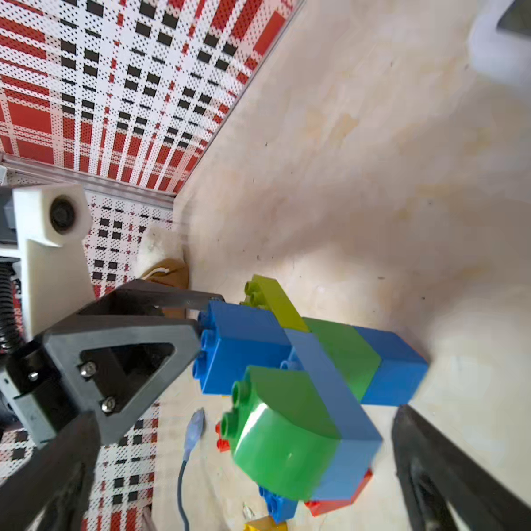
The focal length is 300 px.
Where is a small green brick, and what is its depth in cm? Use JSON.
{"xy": [355, 360], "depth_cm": 16.5}
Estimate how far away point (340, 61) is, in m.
0.296
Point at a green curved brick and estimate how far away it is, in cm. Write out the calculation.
Location: (278, 430)
Opposite edges: (234, 404), (334, 454)
Apparent size = sqrt((334 - 234)**2 + (454 - 404)**2) = 112 px
Physical size ~ 4.2 cm
Distance from the camera = focal length * physical size / apparent size = 300 * 4.2 / 112 = 11.2 cm
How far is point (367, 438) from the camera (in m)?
0.117
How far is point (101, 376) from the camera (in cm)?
16.0
